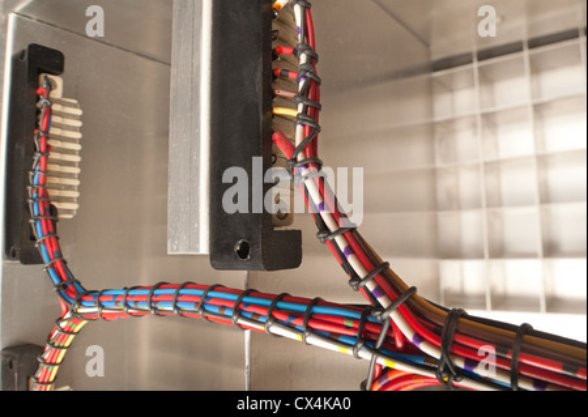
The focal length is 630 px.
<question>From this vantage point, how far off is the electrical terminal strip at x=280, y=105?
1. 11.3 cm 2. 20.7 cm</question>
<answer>2</answer>
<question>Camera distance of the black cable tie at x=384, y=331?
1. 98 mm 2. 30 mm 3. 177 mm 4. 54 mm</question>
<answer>3</answer>
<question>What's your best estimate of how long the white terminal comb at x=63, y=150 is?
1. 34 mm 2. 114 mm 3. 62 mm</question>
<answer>3</answer>
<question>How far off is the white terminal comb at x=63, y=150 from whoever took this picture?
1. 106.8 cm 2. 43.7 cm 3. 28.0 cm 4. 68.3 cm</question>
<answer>3</answer>
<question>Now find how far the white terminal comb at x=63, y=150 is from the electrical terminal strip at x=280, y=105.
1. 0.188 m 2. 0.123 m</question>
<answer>2</answer>
